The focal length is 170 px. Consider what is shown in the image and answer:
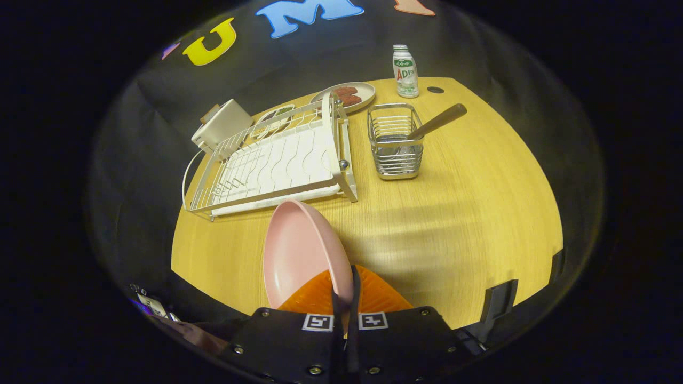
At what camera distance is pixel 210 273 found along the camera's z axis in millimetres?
296

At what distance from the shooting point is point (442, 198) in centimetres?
24.1

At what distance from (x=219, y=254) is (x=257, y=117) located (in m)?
0.637

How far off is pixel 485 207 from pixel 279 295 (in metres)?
0.339

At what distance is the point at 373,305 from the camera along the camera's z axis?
3.10 inches

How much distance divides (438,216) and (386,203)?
0.084 m

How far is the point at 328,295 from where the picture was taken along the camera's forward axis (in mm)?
92

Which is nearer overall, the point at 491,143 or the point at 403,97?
the point at 491,143

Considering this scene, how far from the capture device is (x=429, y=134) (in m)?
0.313

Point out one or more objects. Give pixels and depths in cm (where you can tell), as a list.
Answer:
- dish rack (277, 160): 41.0 cm
- pink plate (299, 250)

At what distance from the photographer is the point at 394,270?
8.23 inches

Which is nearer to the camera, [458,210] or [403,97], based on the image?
[458,210]

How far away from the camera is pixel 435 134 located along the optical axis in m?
0.311

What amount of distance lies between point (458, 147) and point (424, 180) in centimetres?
12.2

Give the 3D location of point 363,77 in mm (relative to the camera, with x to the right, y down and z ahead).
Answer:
(60, -519, 497)

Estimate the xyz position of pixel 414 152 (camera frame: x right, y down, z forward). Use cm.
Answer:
(9.3, -7.3, 22.0)

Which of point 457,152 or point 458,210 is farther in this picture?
point 457,152

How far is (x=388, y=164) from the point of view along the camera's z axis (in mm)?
248
